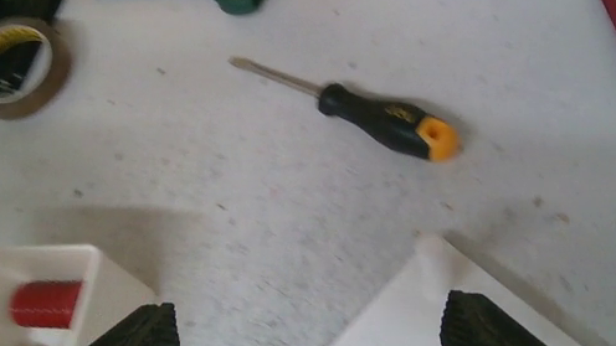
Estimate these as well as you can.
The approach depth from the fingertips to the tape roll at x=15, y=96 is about 13.0 inches.
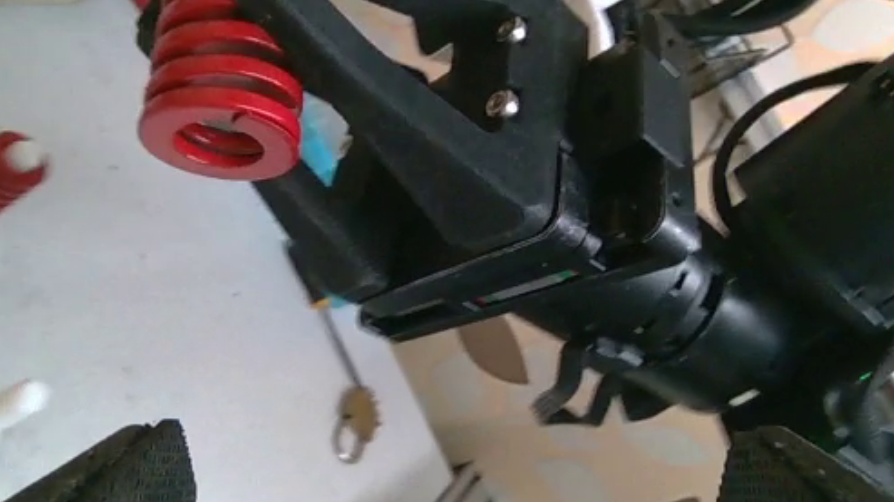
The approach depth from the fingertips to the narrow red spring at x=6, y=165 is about 9.2 inches.
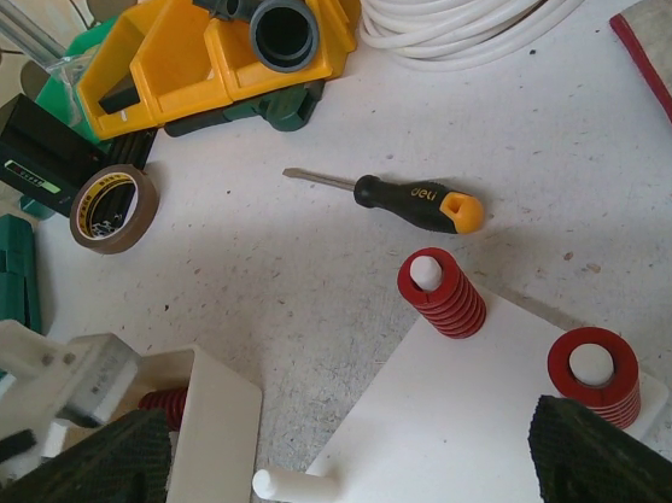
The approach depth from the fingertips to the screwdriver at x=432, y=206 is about 8.1 inches.
